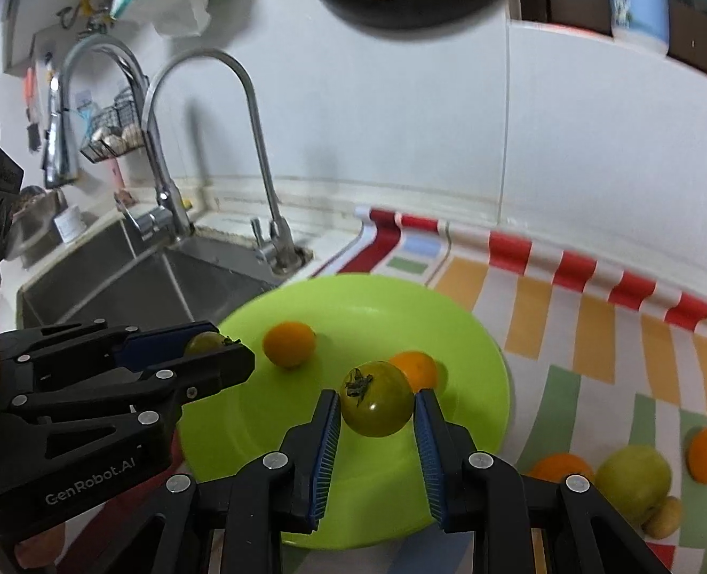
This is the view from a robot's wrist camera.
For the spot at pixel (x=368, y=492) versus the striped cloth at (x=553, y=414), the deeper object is the striped cloth at (x=553, y=414).
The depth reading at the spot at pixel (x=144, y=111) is 7 inches.
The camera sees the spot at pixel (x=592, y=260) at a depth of 10 inches.
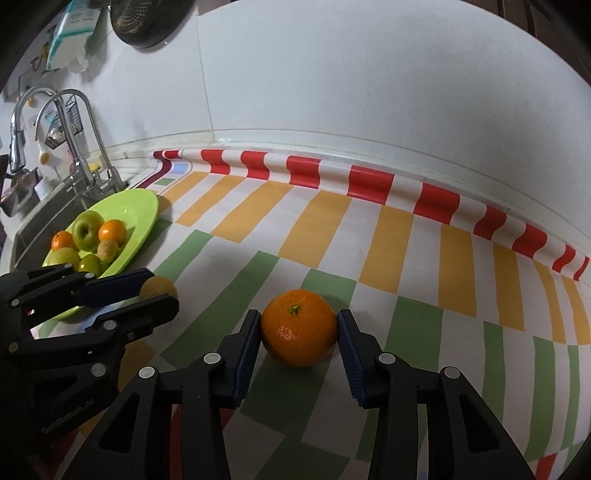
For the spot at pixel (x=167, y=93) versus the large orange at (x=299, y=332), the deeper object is the spot at pixel (x=167, y=93).
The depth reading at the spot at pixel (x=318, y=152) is 9 inches.
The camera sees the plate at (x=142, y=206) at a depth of 9 inches.
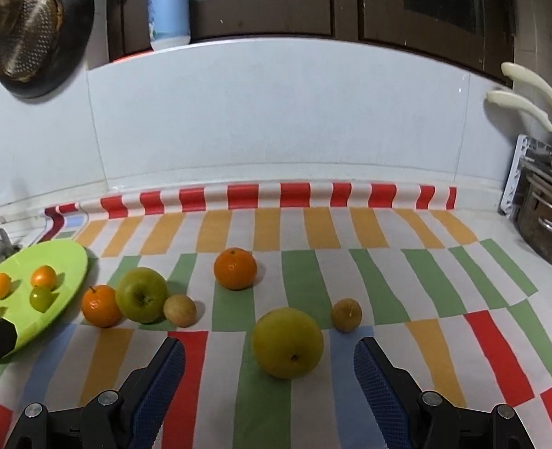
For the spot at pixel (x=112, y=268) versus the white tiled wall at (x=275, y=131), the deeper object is the white tiled wall at (x=275, y=131).
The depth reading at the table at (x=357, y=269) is 11 inches.
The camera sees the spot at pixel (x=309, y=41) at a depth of 13 inches.
